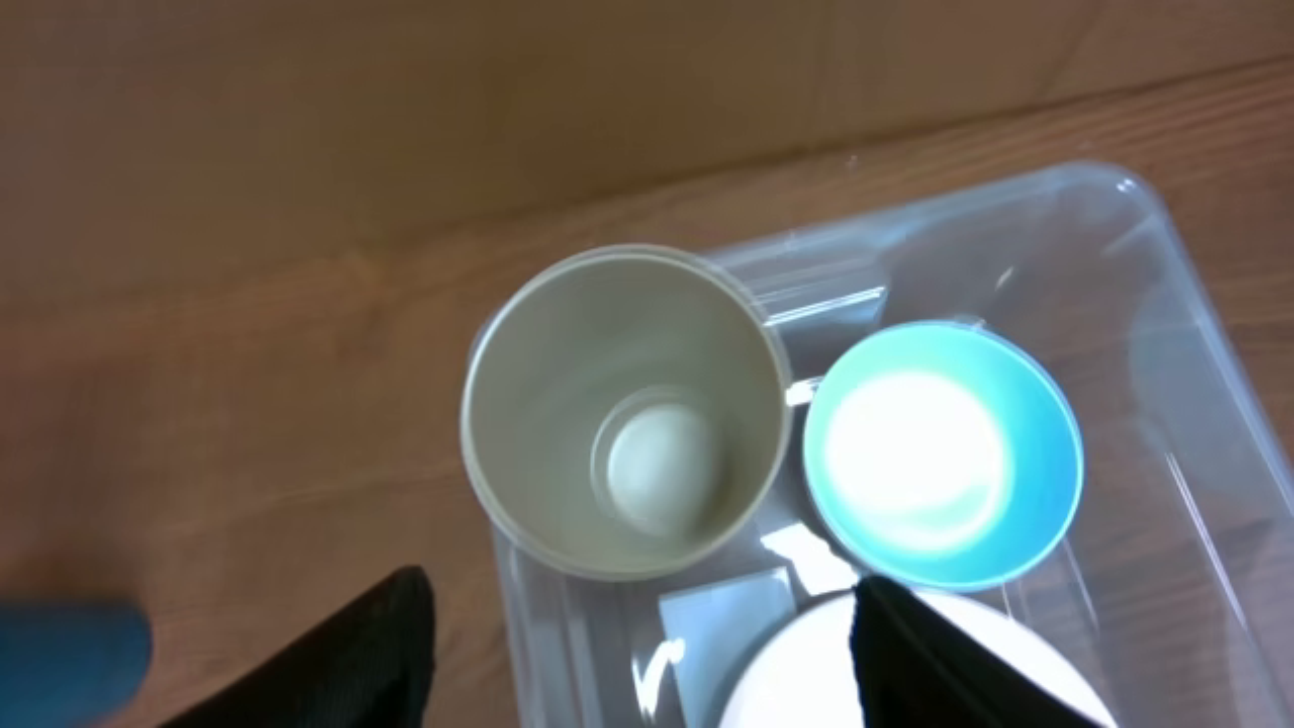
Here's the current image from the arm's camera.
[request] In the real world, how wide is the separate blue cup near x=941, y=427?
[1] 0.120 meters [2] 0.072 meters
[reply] 1
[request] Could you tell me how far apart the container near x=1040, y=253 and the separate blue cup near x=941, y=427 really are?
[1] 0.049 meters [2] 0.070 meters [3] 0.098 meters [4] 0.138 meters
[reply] 3
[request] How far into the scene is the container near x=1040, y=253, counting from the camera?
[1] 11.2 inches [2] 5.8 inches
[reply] 1
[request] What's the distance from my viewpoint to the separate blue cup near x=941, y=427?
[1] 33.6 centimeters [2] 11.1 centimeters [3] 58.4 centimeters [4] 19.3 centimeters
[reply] 1
